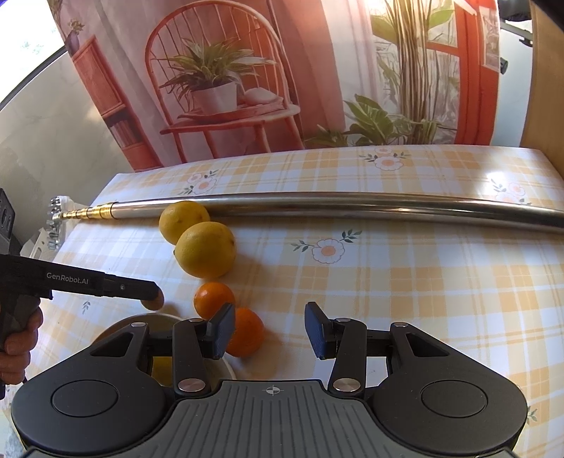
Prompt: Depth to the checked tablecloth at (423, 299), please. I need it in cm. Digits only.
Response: 19.1

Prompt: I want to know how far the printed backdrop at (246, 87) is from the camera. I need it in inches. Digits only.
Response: 23.0

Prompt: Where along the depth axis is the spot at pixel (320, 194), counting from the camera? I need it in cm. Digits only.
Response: 26.0

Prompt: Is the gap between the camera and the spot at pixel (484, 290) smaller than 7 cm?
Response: no

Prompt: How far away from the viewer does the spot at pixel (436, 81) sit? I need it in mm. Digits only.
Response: 399

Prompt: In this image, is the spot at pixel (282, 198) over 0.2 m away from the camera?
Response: yes

